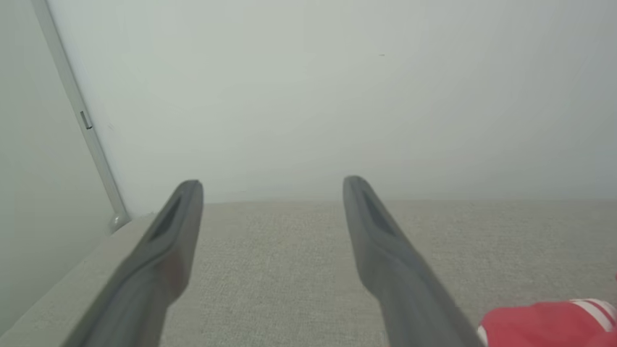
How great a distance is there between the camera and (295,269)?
0.34 m

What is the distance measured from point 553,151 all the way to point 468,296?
379 mm

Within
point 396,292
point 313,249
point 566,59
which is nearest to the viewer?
point 396,292

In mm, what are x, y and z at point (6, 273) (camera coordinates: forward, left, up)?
(512, 465, -155)

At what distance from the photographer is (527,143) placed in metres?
0.55

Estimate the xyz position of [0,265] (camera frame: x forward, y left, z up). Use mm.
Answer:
(503, 468, -141)

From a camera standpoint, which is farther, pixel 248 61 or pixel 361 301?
pixel 248 61

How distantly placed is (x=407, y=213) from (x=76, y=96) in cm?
62.3

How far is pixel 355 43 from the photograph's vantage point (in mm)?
533

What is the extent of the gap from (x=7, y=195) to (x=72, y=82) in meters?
0.23

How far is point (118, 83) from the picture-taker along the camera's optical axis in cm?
63.0

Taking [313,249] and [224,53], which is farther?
[224,53]

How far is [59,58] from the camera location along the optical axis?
599mm

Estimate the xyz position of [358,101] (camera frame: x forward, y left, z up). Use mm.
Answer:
(569, -78, 116)

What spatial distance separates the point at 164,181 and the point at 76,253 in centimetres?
20.6

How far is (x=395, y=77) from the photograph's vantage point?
1.784 ft

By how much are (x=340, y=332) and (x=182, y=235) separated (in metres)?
0.22

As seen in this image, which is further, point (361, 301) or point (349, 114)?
point (349, 114)

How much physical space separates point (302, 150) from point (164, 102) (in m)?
0.27

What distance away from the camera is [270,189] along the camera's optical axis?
2.196 feet

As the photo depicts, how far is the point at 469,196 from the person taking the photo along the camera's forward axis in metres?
0.60

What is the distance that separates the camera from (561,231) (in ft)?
1.17

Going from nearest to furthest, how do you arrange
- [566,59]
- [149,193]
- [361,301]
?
[361,301]
[566,59]
[149,193]
